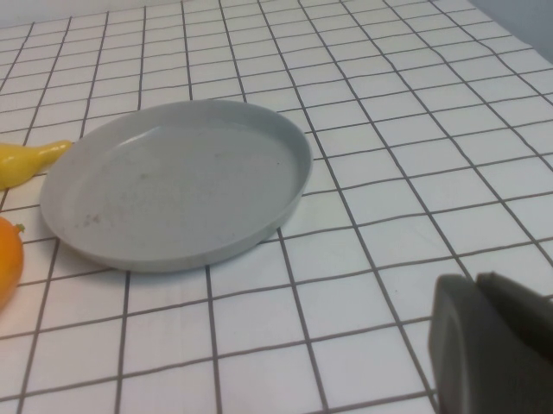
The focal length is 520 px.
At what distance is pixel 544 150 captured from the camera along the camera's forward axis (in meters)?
0.41

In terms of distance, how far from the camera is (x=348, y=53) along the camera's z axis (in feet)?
1.91

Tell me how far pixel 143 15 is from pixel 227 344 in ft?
1.92

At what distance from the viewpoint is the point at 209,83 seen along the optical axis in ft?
1.80

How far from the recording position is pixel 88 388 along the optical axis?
273mm

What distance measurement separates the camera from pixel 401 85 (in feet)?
1.69

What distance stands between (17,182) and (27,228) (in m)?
0.06

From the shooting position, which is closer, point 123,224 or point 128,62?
point 123,224

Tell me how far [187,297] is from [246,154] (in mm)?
149

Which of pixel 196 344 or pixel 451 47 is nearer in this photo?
pixel 196 344

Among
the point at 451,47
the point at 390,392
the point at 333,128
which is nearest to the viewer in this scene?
the point at 390,392

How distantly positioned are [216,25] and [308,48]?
0.15 m

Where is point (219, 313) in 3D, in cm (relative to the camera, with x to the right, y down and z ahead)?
(-3.2, 5.6, 30.5)

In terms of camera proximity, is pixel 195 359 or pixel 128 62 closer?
pixel 195 359

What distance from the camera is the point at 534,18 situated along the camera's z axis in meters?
0.69

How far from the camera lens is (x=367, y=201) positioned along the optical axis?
37.9cm

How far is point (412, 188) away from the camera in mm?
388

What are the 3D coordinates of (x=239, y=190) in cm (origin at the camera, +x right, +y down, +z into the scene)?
(-2.6, -2.1, 38.9)

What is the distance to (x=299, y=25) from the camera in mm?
660

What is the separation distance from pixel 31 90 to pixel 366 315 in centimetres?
45.1

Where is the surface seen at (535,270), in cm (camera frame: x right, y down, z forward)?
(15.6, 3.1, 31.6)

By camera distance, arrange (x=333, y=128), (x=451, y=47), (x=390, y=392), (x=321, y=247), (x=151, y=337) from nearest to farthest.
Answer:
(x=390, y=392) → (x=151, y=337) → (x=321, y=247) → (x=333, y=128) → (x=451, y=47)

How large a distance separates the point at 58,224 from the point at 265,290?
15.2 centimetres
